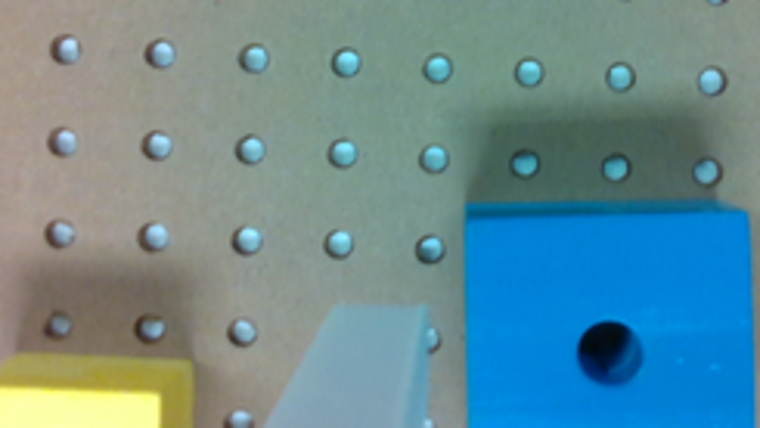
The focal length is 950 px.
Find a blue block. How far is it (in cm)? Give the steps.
Pixel: (612, 311)
Edges: (469, 333), (752, 333)
Size in the image = 752 - 469 = 283 px
Actual size: about 6.9 cm
Depth = focal length * actual size / size in the image = 950 * 6.9 / 283 = 23.2 cm
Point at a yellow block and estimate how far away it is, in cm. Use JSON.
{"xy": [44, 407], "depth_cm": 23.4}
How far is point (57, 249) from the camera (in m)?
0.26
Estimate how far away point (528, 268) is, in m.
0.23
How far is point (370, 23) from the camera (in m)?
0.26
